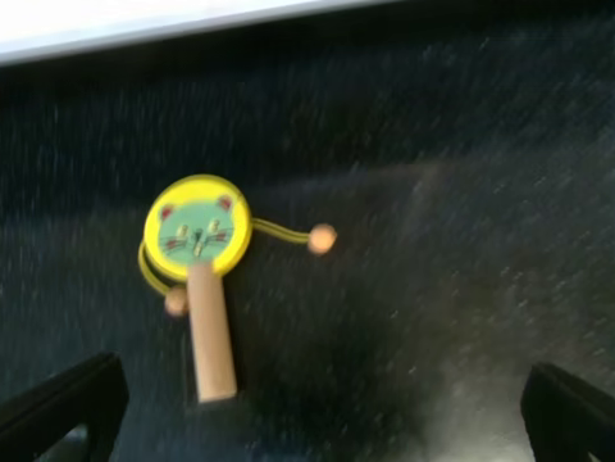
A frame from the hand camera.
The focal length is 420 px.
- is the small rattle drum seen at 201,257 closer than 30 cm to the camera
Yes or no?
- Yes
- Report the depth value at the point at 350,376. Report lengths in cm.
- Estimated at 19 cm.
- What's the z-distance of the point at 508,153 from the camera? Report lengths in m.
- 0.21 m.
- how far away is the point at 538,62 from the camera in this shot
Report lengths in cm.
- About 22 cm from the camera.
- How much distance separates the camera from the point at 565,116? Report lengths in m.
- Depth: 0.21 m.
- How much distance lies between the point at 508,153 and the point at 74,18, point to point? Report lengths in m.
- About 0.20 m apart.
